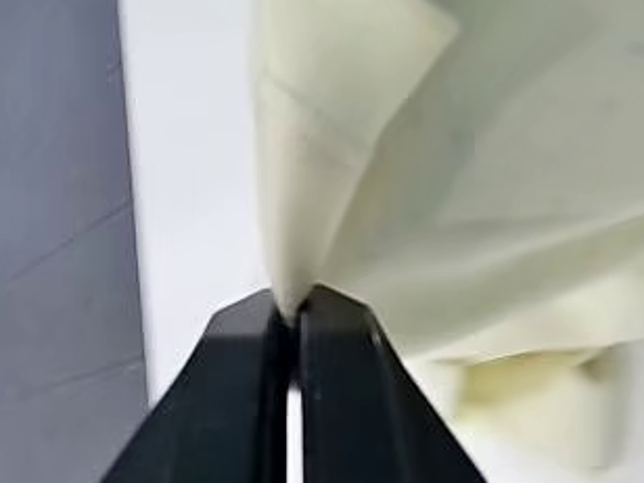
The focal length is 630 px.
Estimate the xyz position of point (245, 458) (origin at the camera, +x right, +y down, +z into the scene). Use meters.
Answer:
(-0.007, 0.021, 0.060)

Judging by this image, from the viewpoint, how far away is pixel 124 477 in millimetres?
60

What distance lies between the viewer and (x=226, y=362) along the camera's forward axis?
7.3 cm

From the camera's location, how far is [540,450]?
0.24 meters

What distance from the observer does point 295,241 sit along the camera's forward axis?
81 mm

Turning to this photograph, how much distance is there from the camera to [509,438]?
0.805 feet

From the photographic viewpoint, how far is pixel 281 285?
0.08 meters

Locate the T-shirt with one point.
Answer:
[550, 141]

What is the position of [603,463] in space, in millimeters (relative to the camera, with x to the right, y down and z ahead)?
(104, 82, 224)

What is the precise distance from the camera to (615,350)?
0.741 feet

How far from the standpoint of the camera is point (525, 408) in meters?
0.24
